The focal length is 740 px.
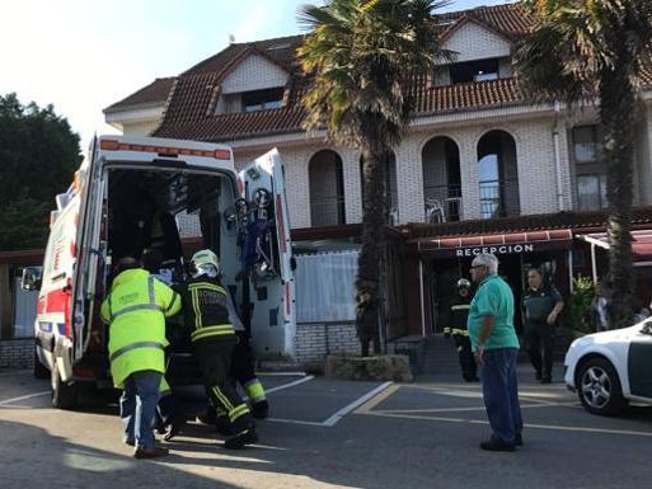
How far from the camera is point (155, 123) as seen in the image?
2319 centimetres

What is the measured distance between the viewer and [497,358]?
6542mm

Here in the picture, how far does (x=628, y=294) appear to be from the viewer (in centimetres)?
1100

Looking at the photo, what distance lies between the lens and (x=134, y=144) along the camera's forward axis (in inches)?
280

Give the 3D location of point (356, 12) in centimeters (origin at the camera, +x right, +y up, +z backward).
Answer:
(55, 418, -1322)

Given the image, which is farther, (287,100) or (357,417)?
(287,100)

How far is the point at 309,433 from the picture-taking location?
23.6 feet

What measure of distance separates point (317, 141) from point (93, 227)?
13.2m

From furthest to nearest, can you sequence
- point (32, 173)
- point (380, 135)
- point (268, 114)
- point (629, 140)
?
point (32, 173)
point (268, 114)
point (380, 135)
point (629, 140)

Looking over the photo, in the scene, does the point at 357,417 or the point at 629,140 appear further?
the point at 629,140

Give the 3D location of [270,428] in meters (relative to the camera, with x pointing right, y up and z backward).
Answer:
(-0.56, -1.86, -7.42)

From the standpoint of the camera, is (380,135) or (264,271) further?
(380,135)

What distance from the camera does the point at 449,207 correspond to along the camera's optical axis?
1975cm

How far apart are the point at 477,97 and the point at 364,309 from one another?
862 cm

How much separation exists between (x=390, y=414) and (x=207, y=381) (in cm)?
275

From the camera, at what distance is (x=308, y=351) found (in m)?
14.7

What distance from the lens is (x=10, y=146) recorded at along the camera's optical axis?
3232 cm

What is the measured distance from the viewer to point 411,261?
17.9m

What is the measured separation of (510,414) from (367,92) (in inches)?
313

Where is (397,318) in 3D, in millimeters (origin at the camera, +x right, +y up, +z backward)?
(1627, -1685, -16811)

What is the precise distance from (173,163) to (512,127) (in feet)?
43.7

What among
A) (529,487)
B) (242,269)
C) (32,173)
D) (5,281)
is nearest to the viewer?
(529,487)

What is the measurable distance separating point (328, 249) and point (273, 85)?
24.6ft
